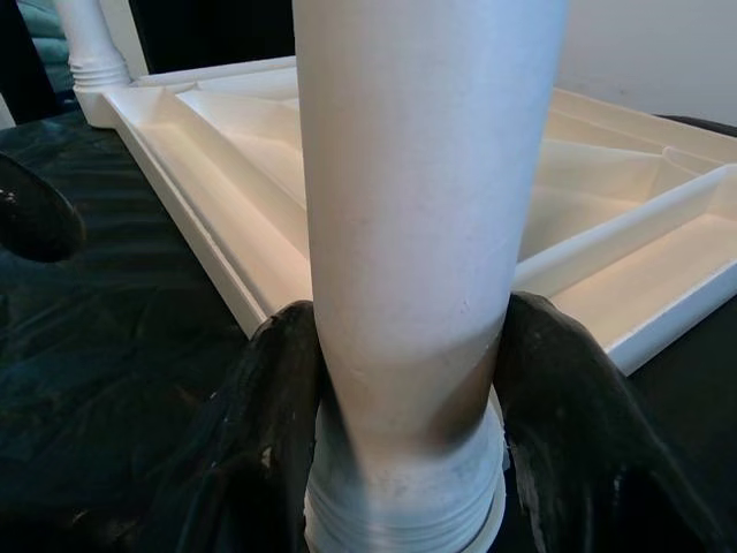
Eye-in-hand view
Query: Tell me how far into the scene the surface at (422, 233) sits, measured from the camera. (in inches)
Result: 2.5in
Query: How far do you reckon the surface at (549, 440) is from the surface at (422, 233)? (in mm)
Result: 33mm
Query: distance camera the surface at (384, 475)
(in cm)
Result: 8.4cm
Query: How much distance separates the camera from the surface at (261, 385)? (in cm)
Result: 6.6cm
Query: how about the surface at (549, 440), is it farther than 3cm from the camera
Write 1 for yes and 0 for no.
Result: 1
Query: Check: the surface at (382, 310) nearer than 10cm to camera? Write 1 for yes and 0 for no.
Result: 1
